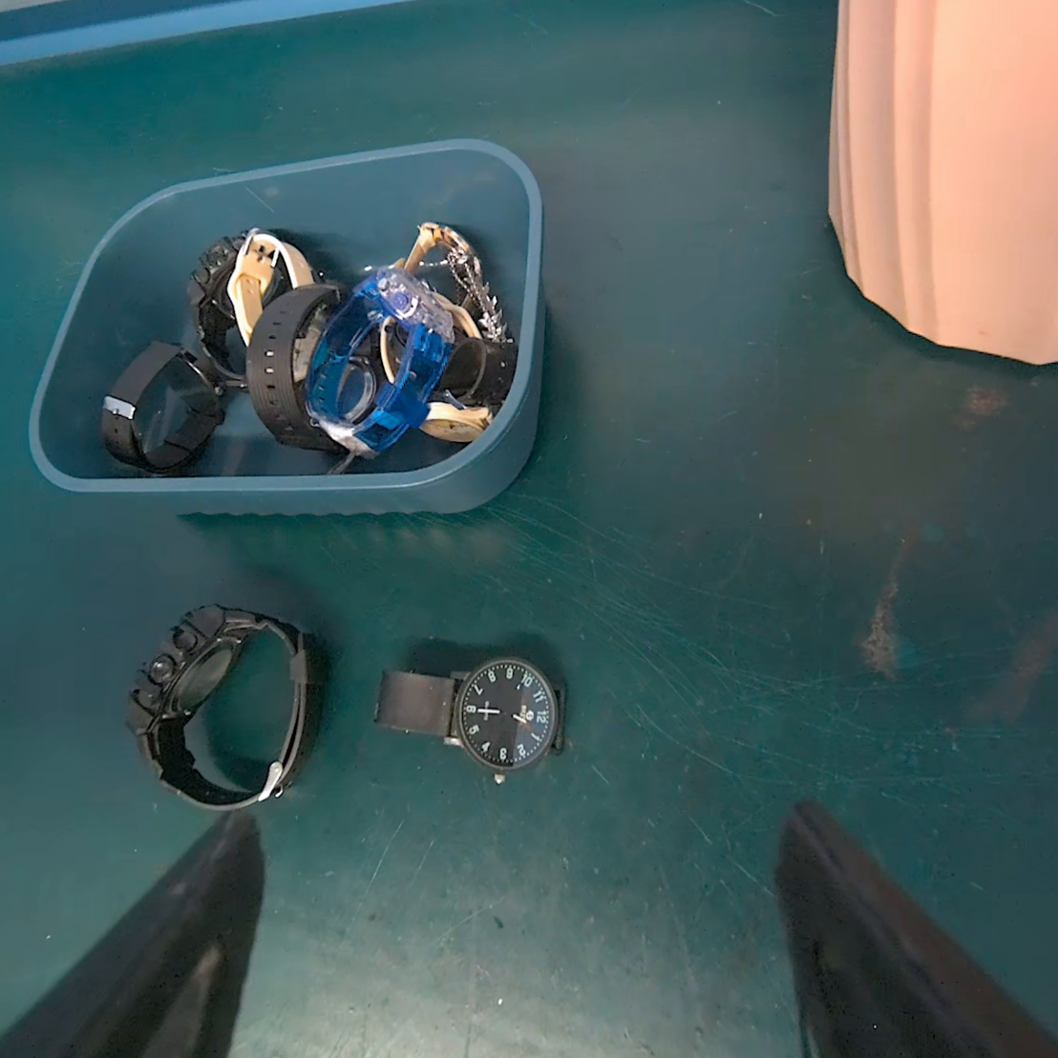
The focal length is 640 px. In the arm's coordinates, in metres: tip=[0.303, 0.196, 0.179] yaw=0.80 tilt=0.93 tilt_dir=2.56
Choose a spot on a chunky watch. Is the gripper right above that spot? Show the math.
Chunky watch: pixel (494, 712)
Spot straight below the gripper: (611, 840)
Gap right in the image ≈ -0.041 m
Gap up in the image ≈ 0.042 m
Image right, in the arm's axes = (cos(yaw), sin(yaw)) = (cos(0.80), sin(0.80)) = (0.697, 0.717)
Image up, in the arm's axes = (-sin(yaw), cos(yaw)) = (-0.717, 0.697)
Move = gap right * image right + gap up * image up = -0.041 * (0.697, 0.717) + 0.042 * (-0.717, 0.697) = (-0.059, 0.000) m
Goal = tip + move = (0.303, 0.196) + (-0.059, 0.000) = (0.244, 0.196) m
Length of the move = sqrt((-0.059)^2 + 0.000^2) = 0.059 m
Lined up (within 0.02 m)? 0.059 >= 0.02, so no
